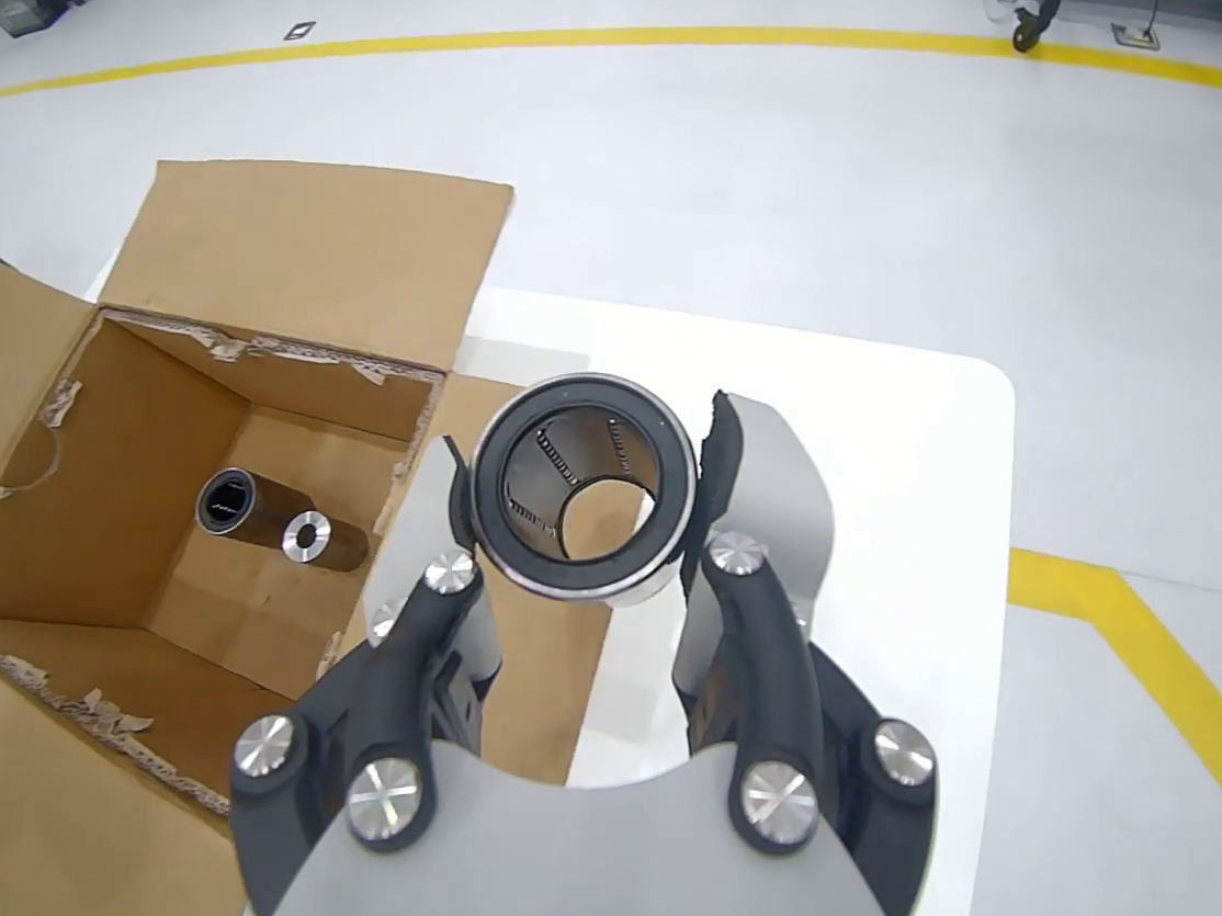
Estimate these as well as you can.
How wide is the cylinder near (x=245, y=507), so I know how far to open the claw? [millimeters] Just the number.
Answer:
64
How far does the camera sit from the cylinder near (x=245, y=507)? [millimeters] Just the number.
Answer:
368
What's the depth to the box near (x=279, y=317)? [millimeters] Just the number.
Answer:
312
